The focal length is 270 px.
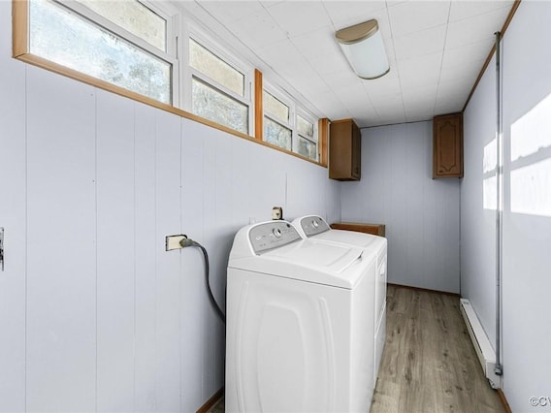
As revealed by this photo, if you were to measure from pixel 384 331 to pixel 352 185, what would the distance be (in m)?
2.49

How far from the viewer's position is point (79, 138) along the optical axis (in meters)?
1.09

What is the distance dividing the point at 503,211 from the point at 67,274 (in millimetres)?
2433

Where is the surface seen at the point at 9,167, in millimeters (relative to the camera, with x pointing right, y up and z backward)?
(-889, 131, -914)

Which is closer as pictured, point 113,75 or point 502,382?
point 113,75

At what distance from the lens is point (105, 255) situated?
118cm

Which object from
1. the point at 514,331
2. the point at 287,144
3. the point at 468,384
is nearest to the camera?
the point at 514,331

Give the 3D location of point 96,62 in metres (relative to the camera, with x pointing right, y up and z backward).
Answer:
(-0.81, 0.65, -1.23)

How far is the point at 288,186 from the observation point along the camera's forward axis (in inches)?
107

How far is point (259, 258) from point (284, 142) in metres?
1.72

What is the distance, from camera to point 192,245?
61.8 inches

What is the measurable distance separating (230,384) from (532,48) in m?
2.44

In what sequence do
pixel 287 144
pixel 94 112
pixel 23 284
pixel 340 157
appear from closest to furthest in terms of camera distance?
pixel 23 284, pixel 94 112, pixel 287 144, pixel 340 157

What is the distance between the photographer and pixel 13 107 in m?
0.93

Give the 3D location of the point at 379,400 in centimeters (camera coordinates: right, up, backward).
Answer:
(70, -131, -181)

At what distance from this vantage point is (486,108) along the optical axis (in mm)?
2214

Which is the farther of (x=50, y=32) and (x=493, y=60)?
(x=493, y=60)

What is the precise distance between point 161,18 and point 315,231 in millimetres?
1853

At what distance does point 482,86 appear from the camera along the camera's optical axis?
2.35m

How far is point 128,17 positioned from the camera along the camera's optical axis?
54.7 inches

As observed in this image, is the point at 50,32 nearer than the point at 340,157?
Yes

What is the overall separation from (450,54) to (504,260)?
158 centimetres

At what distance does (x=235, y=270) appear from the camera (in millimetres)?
1578
